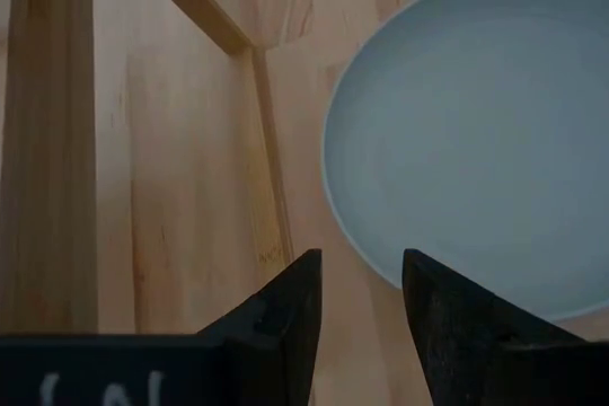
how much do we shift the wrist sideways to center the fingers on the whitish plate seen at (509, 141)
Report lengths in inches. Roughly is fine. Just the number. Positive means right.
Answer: 4
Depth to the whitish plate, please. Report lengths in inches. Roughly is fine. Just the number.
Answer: 9
